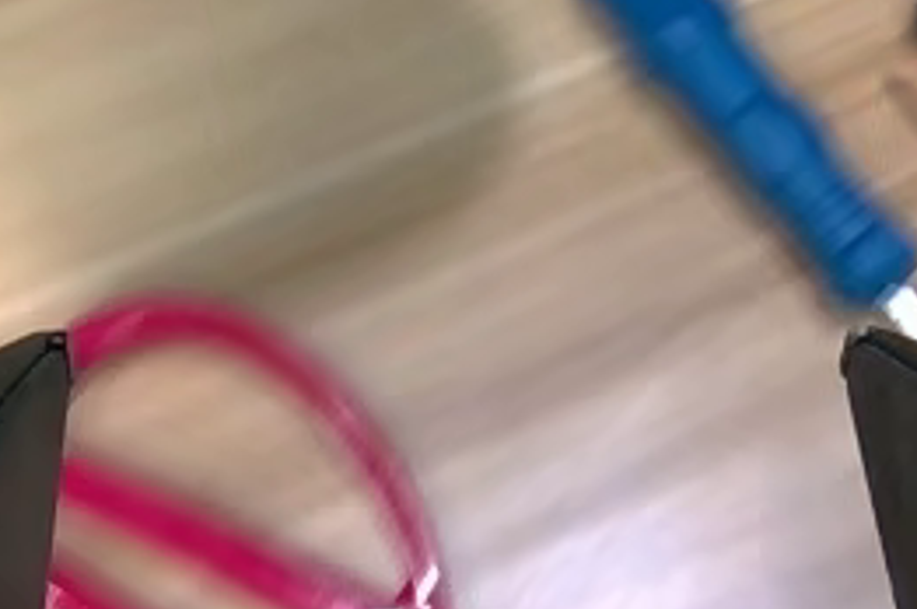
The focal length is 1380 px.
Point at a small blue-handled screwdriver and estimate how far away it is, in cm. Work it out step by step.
Location: (670, 8)
Endpoints: (735, 173), (810, 109)
Size in pixels = sqrt((810 - 735)^2 + (173 - 109)^2) = 99 px
Actual size ≈ 1.7 cm
Depth = focal length * actual size / size in pixels = 1380 * 1.7 / 99 = 23.7 cm
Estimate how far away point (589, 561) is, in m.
0.229
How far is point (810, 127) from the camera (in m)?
0.241
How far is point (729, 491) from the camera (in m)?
0.232
